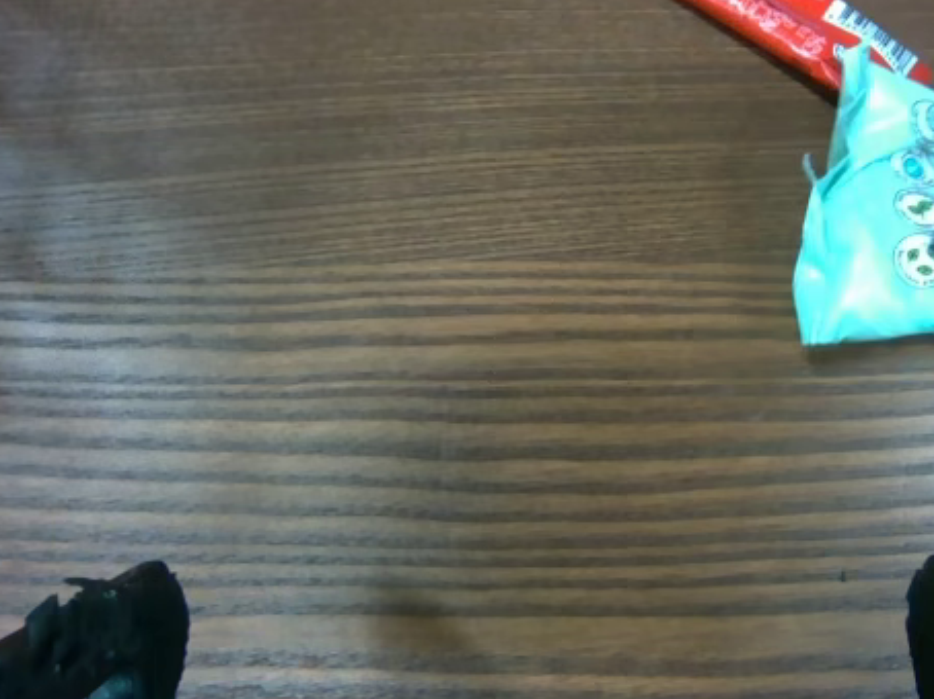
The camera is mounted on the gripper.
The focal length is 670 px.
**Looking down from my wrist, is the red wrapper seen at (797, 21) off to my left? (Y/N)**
N

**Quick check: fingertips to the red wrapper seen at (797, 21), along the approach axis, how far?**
16.0 cm.

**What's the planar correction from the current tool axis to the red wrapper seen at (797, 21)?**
7.2 cm to the right, then 7.6 cm up.

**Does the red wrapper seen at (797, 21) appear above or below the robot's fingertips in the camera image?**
Above.

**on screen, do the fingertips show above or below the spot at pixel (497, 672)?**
Above.

